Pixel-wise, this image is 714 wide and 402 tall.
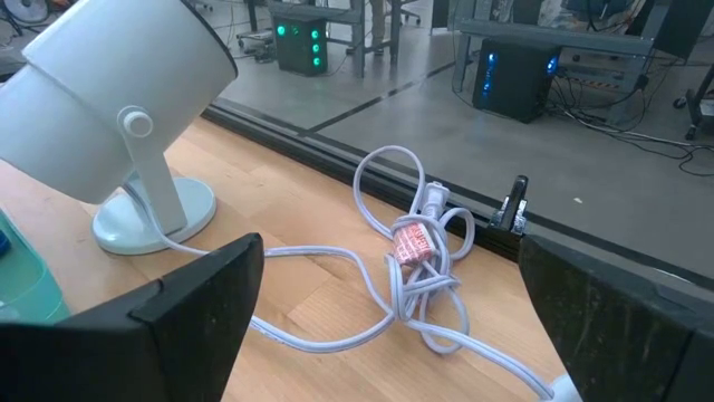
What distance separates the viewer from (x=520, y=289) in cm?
25.9

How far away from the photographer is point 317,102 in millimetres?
2903

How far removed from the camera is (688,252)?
1.488 metres

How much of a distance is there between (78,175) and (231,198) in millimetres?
132

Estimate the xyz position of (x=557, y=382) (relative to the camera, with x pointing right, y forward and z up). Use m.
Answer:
(0.109, 0.196, -0.098)

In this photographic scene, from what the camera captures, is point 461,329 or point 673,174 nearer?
point 461,329

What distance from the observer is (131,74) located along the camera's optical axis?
0.240 meters

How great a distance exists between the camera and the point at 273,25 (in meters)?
3.364

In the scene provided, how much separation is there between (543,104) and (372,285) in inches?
108.68

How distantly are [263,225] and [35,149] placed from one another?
0.538 feet

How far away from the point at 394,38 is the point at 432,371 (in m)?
3.663

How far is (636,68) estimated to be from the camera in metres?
2.370

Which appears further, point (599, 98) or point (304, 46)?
point (304, 46)

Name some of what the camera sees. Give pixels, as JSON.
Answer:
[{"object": "loose white cable", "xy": [413, 251]}]

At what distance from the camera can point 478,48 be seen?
3.051 metres

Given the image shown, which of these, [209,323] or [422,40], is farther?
[422,40]

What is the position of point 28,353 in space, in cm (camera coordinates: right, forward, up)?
(-3.9, 4.2, -1.8)

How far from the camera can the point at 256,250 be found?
10.3 cm
